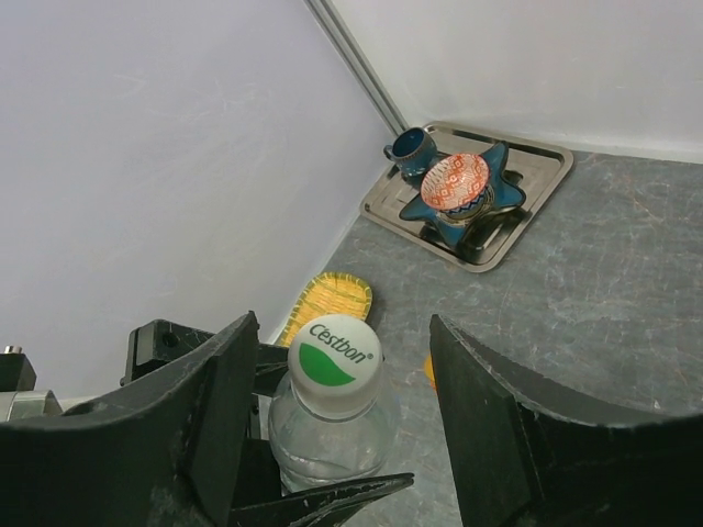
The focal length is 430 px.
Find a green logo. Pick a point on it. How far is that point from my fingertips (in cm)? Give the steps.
Where the fingertips would meet: at (343, 324), depth ~ 14.9 cm
Green logo: at (321, 368), depth ~ 14.2 cm
Forward = object depth - fingertip depth = 14.2 - 14.9 = -0.7 cm
Right of the fingertips ~ -0.7 cm
Down from the fingertips ~ 1.4 cm
Straight-line distance = sqrt(forward**2 + right**2 + down**2) = sqrt((-0.7)**2 + (-0.7)**2 + 1.4**2) = 1.7 cm
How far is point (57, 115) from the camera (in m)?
0.582
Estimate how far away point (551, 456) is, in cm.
6.0
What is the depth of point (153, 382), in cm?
8.9
